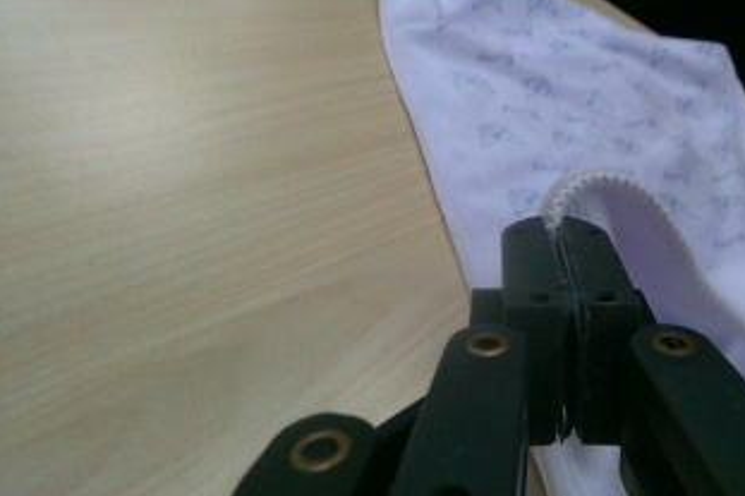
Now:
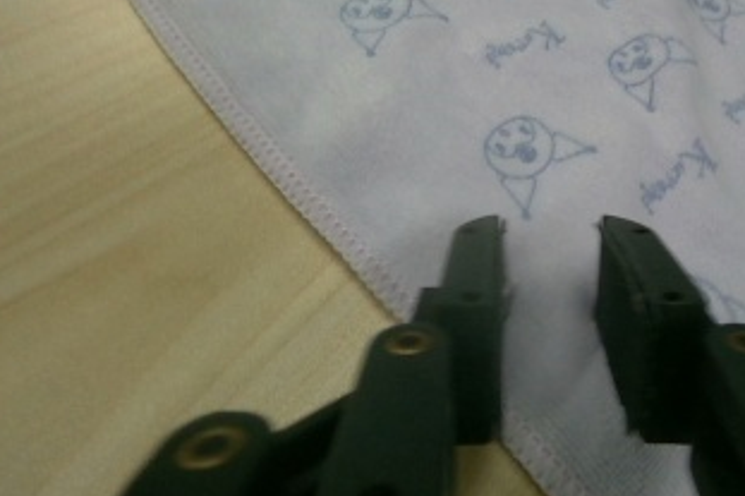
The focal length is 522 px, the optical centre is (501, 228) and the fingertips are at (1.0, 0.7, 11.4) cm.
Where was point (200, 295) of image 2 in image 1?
[378, 308]
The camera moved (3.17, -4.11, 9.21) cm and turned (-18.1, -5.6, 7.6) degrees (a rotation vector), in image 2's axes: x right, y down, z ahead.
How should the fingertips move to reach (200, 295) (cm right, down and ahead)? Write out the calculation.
In image 1: (378, 308)
Lens distortion: small
Without the rotation = (378, 308) rotated by (18.1, 5.6, -7.6) degrees = (432, 154)
Disparity in x = 432 − 200 = 232 px
Pixels from centre = 432 − 501 = -69 px
Depth = (focal length × move right − pixels from centre × move ahead) / disparity = (522 × 3.17 − (-69) × 9.21) / 232 = (1654.74 − (-635.49)) / 232 = 2290.23 / 232 = 9.9 cm
Right of the camera = (x − centre x) × depth / focal length = (200 − 501) × 9.9 / 522 = -5.7 cm
Down from the camera = (y − centre y) × depth / focal length = (295 − 228) × 9.9 / 522 = 1.3 cm
Offset = (right, down, depth) − fingertips = (-5.7, 1.3, 9.9) − (1.0, 0.7, 11.4) = (-6.7, 0.6, -1.5) cm
Between the fingers? no
